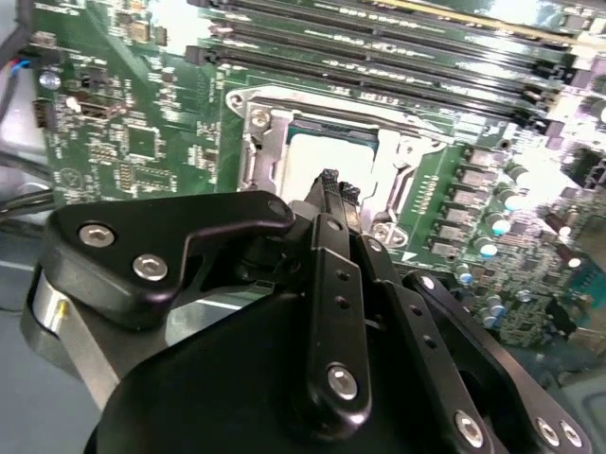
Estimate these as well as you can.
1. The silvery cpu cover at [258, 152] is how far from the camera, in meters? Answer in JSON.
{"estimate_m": 0.178}
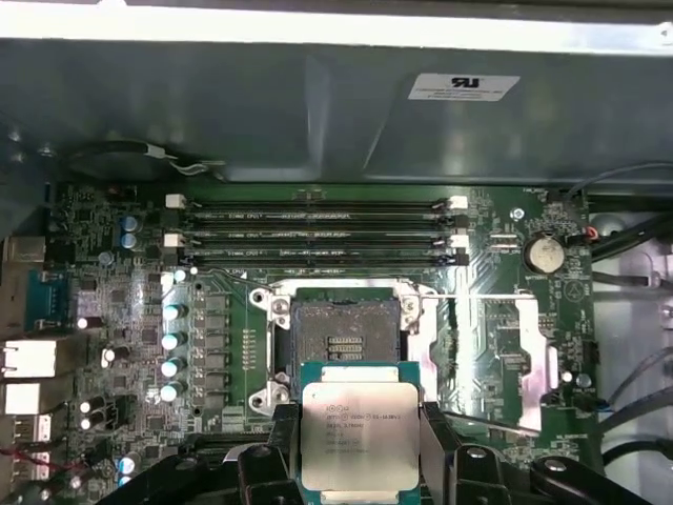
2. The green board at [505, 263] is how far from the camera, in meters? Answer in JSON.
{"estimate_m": 0.236}
